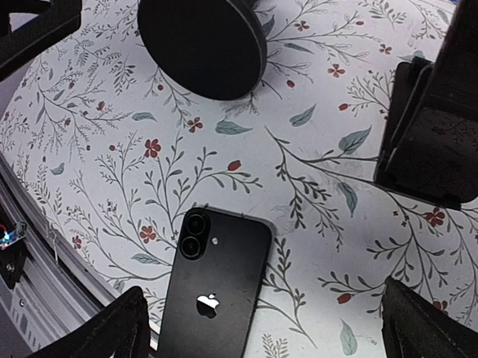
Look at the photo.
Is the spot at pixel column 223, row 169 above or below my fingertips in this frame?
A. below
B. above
B.
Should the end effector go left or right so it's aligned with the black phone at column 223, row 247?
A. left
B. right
A.
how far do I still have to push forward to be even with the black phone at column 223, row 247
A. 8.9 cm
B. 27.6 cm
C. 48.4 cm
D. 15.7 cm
A.
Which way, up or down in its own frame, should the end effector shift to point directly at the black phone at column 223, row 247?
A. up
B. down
B.
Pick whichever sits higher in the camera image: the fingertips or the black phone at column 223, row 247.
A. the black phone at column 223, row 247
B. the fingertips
A.
